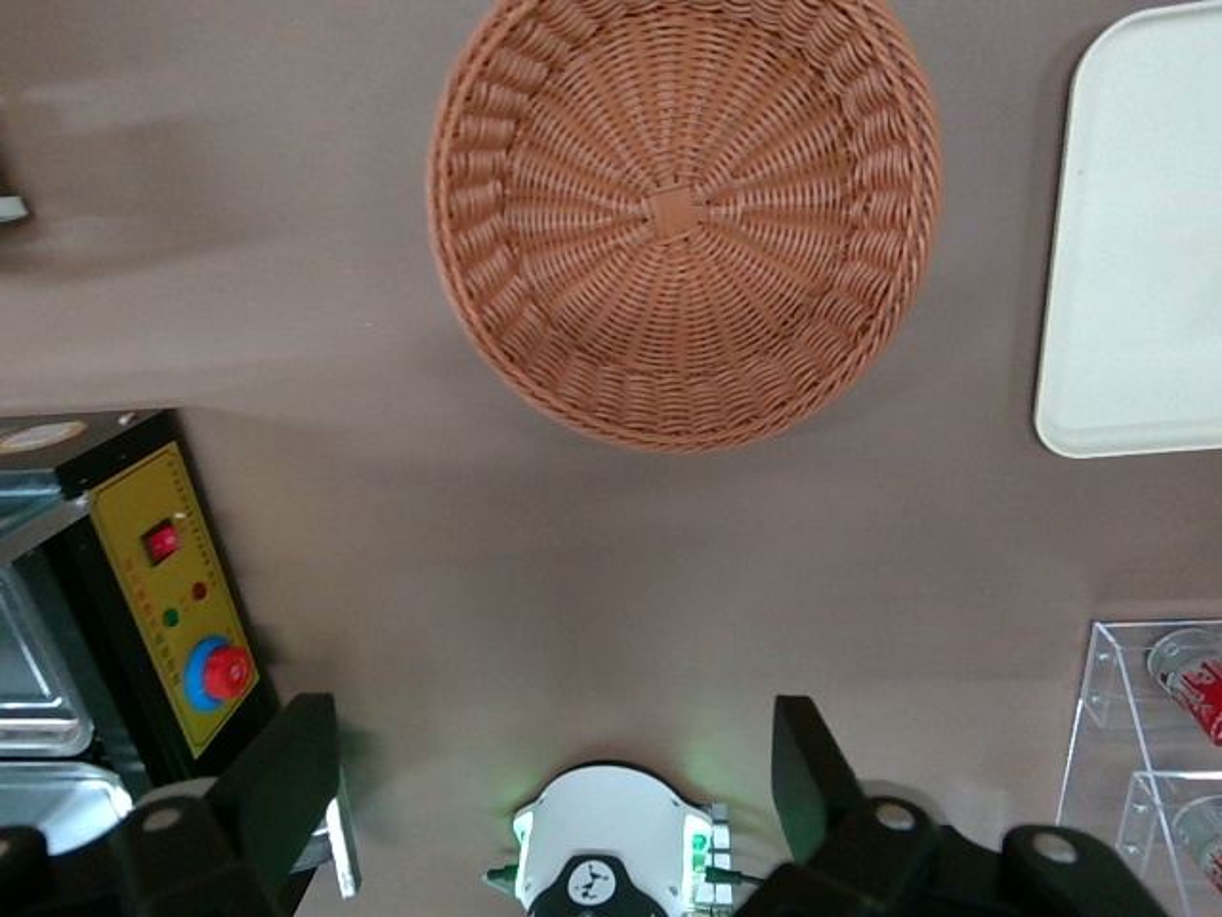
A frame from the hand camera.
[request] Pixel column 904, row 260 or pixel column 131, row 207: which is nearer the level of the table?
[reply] Pixel column 131, row 207.
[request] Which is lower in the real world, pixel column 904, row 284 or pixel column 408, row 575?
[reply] Pixel column 408, row 575.
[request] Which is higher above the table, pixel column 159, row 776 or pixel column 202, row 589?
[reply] Pixel column 159, row 776.
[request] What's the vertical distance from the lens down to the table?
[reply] About 0.50 m.
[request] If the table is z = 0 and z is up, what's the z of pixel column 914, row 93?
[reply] About 0.06 m.
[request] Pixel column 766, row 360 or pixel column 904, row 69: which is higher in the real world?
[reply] Pixel column 904, row 69.
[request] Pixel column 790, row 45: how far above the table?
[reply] About 0.02 m.
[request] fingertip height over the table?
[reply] About 0.38 m.
